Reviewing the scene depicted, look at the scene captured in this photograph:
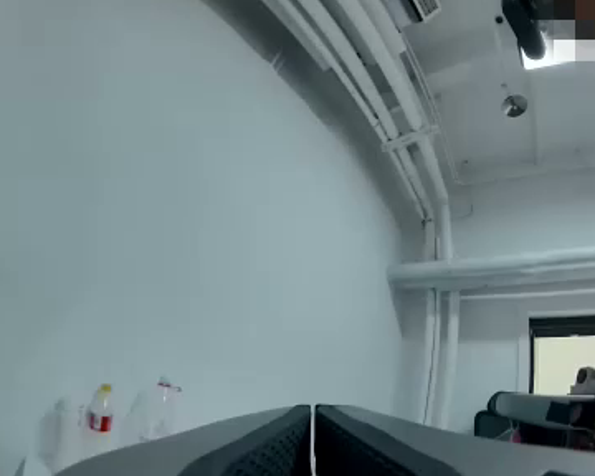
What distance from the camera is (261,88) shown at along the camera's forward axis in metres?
1.306

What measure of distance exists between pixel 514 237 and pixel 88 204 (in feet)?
9.147

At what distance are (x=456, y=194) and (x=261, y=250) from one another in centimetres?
223.7

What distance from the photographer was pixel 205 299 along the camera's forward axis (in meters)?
0.841

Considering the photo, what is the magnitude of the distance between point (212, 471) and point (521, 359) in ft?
7.976

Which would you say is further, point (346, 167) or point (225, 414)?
point (346, 167)

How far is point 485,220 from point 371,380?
5.931ft

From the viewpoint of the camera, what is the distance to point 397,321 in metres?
2.066

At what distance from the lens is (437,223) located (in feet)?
7.503

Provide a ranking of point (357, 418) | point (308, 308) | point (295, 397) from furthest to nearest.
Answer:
point (308, 308), point (295, 397), point (357, 418)

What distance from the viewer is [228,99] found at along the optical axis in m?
1.115

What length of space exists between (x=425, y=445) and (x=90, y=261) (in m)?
0.827

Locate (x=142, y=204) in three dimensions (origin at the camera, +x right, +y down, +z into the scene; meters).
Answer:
(-0.498, -0.123, 0.753)

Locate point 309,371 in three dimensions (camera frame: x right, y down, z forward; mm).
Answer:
(59, 668, 1136)

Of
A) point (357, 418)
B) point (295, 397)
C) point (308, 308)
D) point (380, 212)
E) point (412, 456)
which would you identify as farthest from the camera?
point (380, 212)

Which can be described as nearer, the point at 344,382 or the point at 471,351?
the point at 344,382

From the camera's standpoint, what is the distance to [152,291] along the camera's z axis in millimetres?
714

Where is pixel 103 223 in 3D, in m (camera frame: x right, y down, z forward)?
(-0.572, -0.061, 0.648)

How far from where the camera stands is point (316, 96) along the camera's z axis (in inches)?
67.74

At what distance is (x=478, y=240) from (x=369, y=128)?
1.425 m

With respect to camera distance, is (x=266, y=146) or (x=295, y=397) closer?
(x=295, y=397)

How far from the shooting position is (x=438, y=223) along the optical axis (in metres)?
2.239

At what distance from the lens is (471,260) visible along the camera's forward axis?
168.1cm
